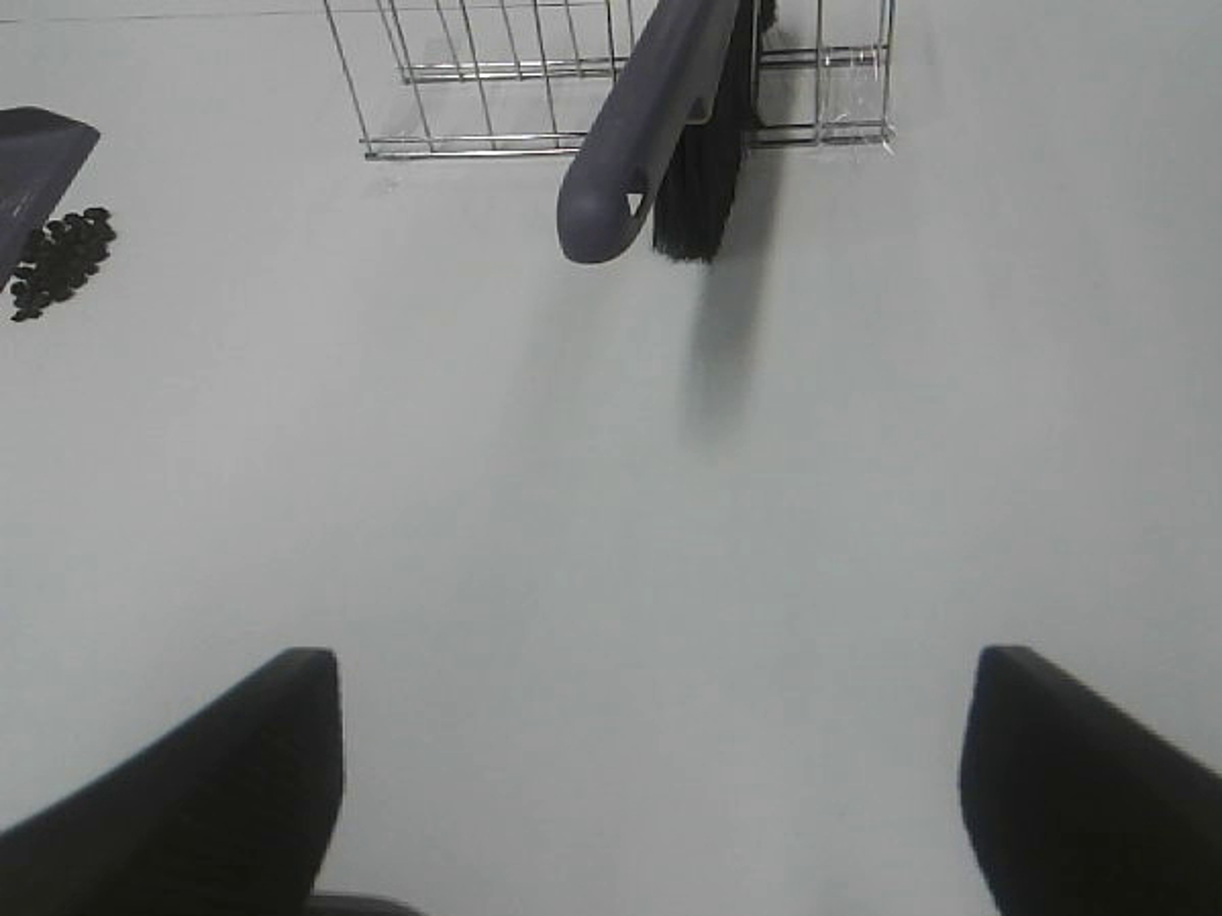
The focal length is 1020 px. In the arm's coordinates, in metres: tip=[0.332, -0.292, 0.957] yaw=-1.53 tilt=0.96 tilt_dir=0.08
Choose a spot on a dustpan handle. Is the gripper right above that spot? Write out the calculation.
Dustpan handle: pixel (664, 90)
Spot straight below the gripper: below the picture
Error right in the picture ≈ 0.002 m
Error up in the picture ≈ 0.269 m
Picture right, in the arm's axes = (cos(yaw), sin(yaw)) = (cos(-1.53), sin(-1.53)) = (0.041, -0.999)
Picture up, in the arm's axes = (-sin(yaw), cos(yaw)) = (0.999, 0.041)
Move = error right * picture right + error up * picture up = 0.002 * (0.041, -0.999) + 0.269 * (0.999, 0.041) = (0.269, 0.009) m
Goal = tip + move = (0.332, -0.292) + (0.269, 0.009) = (0.601, -0.283) m
Length of the move = sqrt(0.269^2 + 0.009^2) = 0.269 m
Lined up (within 0.02 m)? 0.269 >= 0.02, so no
